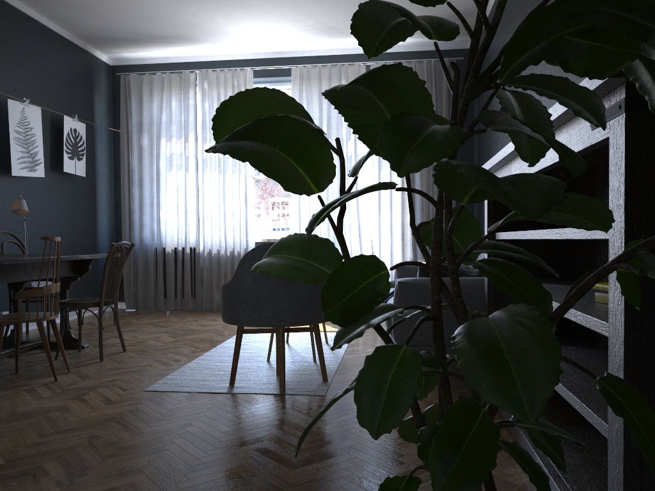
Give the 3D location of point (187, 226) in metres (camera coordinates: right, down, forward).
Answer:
(-1.62, -0.33, 6.59)

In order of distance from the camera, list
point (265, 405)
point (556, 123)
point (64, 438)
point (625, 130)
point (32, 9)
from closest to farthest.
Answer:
1. point (625, 130)
2. point (556, 123)
3. point (64, 438)
4. point (265, 405)
5. point (32, 9)

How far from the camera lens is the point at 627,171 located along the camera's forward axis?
45.4 inches

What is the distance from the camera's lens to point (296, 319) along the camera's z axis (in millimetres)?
3026

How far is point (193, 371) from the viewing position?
3538 mm

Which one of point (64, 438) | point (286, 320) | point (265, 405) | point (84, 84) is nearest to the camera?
point (64, 438)

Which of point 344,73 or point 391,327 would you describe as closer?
point 391,327

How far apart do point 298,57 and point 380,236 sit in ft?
7.54

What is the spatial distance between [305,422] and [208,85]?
4.94 m

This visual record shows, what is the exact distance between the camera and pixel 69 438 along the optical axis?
2.35 metres

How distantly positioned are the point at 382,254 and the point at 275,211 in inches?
57.5

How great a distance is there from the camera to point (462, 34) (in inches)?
239

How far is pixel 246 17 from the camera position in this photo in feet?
18.2

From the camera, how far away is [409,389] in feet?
2.46

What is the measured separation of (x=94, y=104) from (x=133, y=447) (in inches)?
208

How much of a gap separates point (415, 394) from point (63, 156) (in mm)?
5987

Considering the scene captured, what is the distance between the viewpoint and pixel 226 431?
95.3 inches

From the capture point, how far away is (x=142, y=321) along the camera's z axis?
5.80 metres

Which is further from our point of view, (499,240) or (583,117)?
(499,240)

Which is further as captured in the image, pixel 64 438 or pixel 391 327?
pixel 64 438

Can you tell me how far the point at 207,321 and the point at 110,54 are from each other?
3.38 meters

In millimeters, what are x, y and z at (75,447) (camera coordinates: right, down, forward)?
(-998, 766, 2248)

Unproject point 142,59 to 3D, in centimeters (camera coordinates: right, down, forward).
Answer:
(-221, -233, 678)
